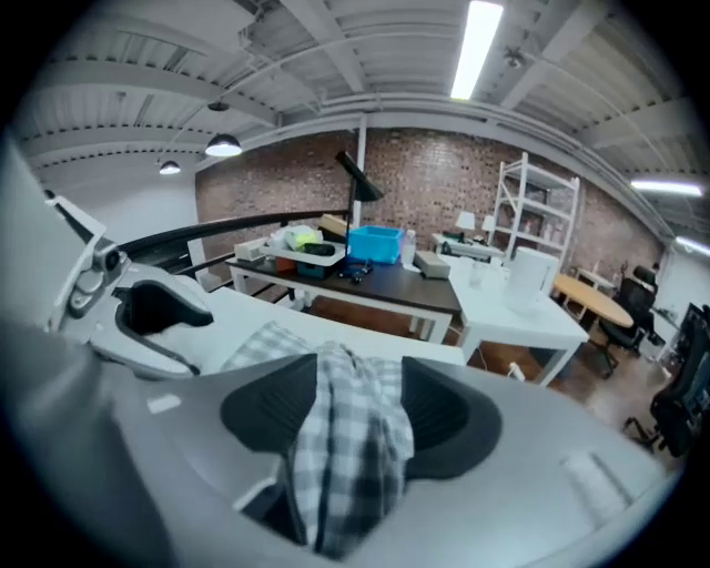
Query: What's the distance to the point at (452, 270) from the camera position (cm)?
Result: It's roughly 84.9 cm from the lens.
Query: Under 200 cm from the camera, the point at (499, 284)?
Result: Yep
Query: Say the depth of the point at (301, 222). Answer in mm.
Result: Maybe 3121 mm.
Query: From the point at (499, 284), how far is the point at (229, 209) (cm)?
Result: Looks like 539.3 cm.
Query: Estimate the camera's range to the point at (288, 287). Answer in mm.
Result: The camera is 1607 mm from the point at (288, 287).
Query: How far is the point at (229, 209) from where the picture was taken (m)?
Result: Maybe 3.649 m.
